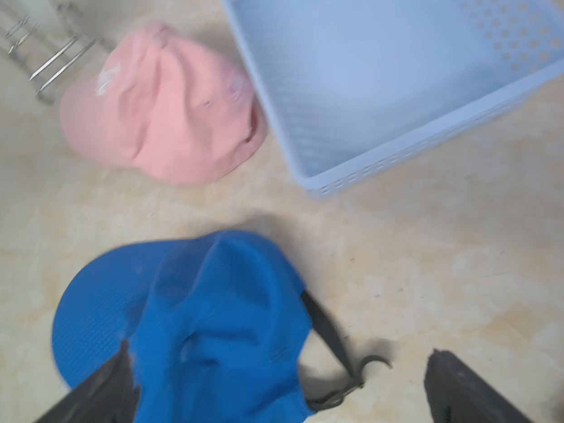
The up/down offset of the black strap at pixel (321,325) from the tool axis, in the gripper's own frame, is 15.2 centimeters down.
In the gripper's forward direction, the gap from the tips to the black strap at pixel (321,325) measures 13.9 centimeters.
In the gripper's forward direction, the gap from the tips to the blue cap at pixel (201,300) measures 10.6 centimeters.
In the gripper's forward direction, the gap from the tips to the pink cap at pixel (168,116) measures 23.7 centimeters.
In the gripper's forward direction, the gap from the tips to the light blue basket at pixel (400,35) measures 32.8 centimeters.
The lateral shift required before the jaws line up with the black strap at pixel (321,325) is 3.4 centimeters right.
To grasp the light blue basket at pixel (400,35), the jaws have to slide right.
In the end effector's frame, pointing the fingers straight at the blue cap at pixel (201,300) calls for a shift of 6.4 centimeters left and 8.8 centimeters down.
